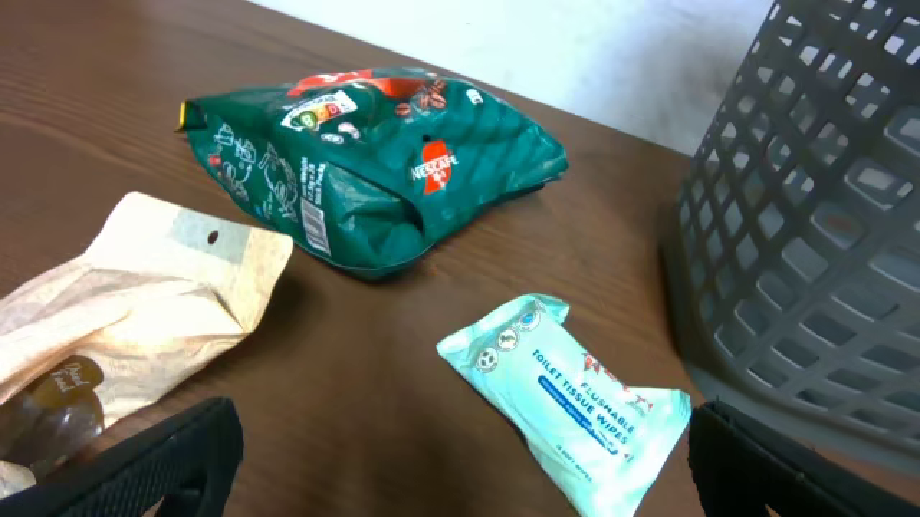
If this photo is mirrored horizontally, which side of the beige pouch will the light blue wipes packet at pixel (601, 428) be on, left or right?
left
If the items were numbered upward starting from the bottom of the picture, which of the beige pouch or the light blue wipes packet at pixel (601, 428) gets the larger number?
the beige pouch
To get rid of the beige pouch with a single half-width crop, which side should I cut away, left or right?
left
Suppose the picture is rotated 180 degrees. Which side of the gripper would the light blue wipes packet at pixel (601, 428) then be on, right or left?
left
